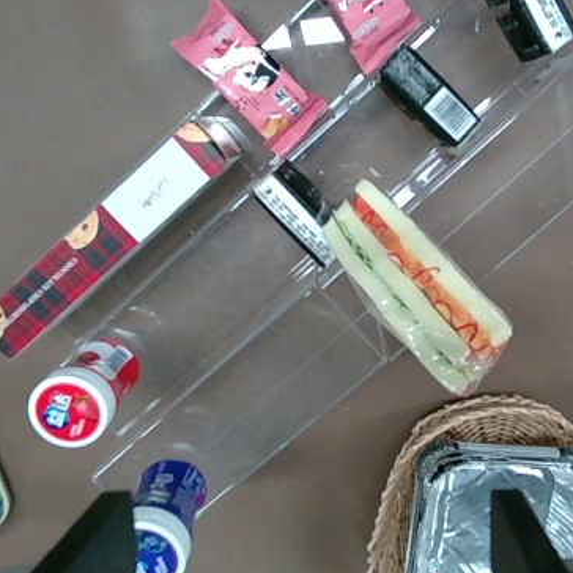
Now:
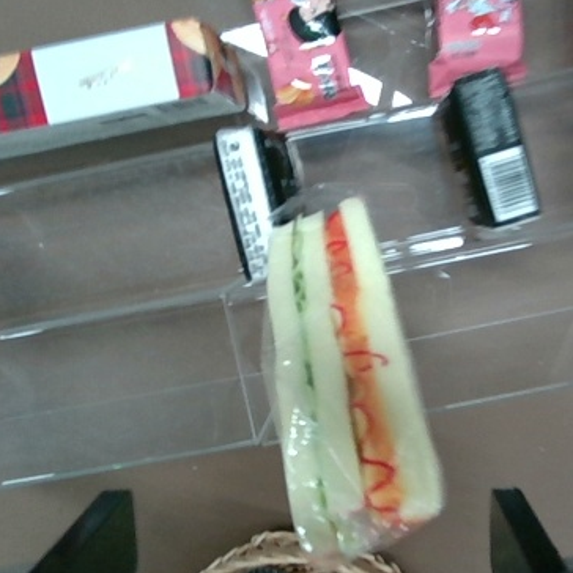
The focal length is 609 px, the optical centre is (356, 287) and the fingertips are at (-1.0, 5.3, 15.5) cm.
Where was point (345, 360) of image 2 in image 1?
[415, 281]
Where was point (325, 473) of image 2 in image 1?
[440, 347]
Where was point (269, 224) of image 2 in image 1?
[318, 226]
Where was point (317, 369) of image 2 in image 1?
[402, 295]
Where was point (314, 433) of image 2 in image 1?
[422, 330]
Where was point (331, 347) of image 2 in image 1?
[402, 278]
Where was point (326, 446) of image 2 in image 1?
[433, 333]
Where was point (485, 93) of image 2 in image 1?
[404, 65]
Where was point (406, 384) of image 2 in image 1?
[457, 275]
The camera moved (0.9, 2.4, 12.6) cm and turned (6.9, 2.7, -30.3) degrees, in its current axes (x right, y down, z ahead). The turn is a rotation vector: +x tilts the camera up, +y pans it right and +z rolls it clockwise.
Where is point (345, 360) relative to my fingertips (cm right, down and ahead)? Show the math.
Match in image 1: (415, 281)
Lens distortion: small
Corrected for the turn = (415, 281) rotated by (-6.9, -2.7, 30.3) degrees = (364, 375)
Parallax in x = 364 - 345 = 19 px
Pixels from centre = 364 - 356 = 8 px
Depth = (focal length × move right - pixels from centre × move ahead) / parallax = (609 × 0.9 - 8 × 12.6) / 19 = (548.1 - 100.8) / 19 = 447.3 / 19 = 23.5 cm
Right of the camera = (x - centre x) × depth / focal length = (345 - 356) × 23.5 / 609 = -0.4 cm
Down from the camera = (y - centre y) × depth / focal length = (360 - 287) × 23.5 / 609 = 2.8 cm
Offset = (right, down, depth) - fingertips = (-0.4, 2.8, 23.5) - (-1.0, 5.3, 15.5) = (0.6, -2.5, 8.0) cm
Is that point where the fingertips would close? no
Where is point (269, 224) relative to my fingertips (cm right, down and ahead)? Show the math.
Match in image 1: (318, 226)
Lens distortion: small
Corrected for the turn = (318, 226) rotated by (-6.9, -2.7, 30.3) degrees = (308, 278)
Parallax in y = 278 - 224 = 54 px
Pixels from centre = 278 - 287 = -9 px
Depth = (focal length × move down - pixels from centre × move ahead) / parallax = (609 × 2.4 - (-9) × 12.6) / 54 = (1461.6 - (-113.4)) / 54 = 1575 / 54 = 29.2 cm
Right of the camera = (x - centre x) × depth / focal length = (269 - 356) × 29.2 / 609 = -4.2 cm
Down from the camera = (y - centre y) × depth / focal length = (224 - 287) × 29.2 / 609 = -3.0 cm
Offset = (right, down, depth) - fingertips = (-4.2, -3.0, 29.2) - (-1.0, 5.3, 15.5) = (-3.2, -8.3, 13.7) cm
Is that point where the fingertips would close? no
